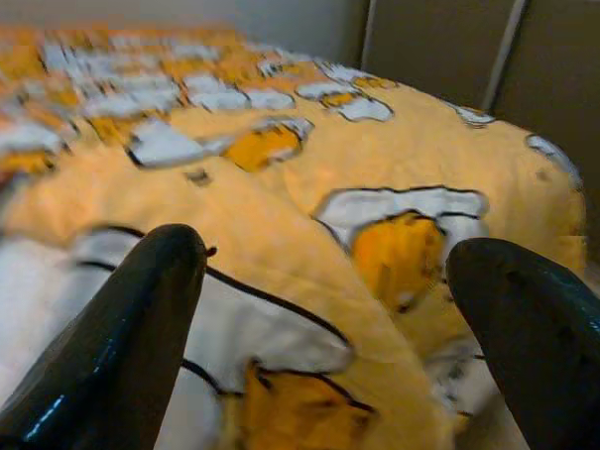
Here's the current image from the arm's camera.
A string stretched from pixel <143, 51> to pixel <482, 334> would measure 1133 mm.
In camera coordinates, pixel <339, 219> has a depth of 428 mm.
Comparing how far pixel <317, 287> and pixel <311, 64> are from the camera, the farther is pixel <311, 64>.
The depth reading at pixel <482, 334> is 90 mm.
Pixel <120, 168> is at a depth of 351 mm.
